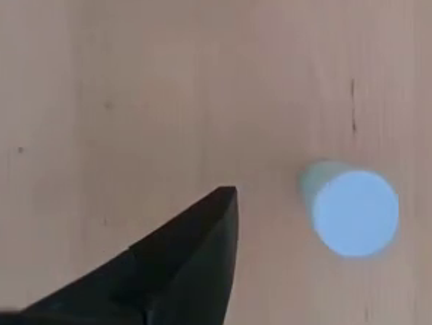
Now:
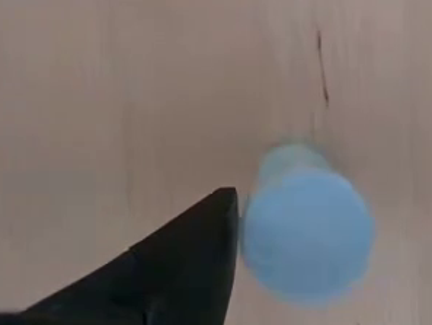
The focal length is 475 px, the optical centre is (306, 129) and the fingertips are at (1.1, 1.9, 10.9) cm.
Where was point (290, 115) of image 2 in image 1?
[327, 139]
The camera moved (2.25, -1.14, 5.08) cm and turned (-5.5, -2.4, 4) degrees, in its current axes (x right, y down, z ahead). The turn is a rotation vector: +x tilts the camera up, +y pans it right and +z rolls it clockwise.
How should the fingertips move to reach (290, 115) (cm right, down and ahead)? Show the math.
Match in image 1: (327, 139)
Lens distortion: small
Corrected for the turn = (327, 139) rotated by (5.5, 2.4, -4) degrees = (346, 91)
Disparity in x = 346 - 290 = 56 px
Pixels from centre = 346 - 306 = 40 px
Depth = (focal length × move right - pixels from centre × move ahead) / disparity = (475 × 2.25 - 40 × 5.08) / 56 = (1068.75 - 203.2) / 56 = 865.55 / 56 = 15.5 cm
Right of the camera = (x - centre x) × depth / focal length = (290 - 306) × 15.5 / 475 = -0.5 cm
Down from the camera = (y - centre y) × depth / focal length = (115 - 129) × 15.5 / 475 = -0.5 cm
Offset = (right, down, depth) - fingertips = (-0.5, -0.5, 15.5) - (1.1, 1.9, 10.9) = (-1.6, -2.4, 4.6) cm
Between the fingers? no
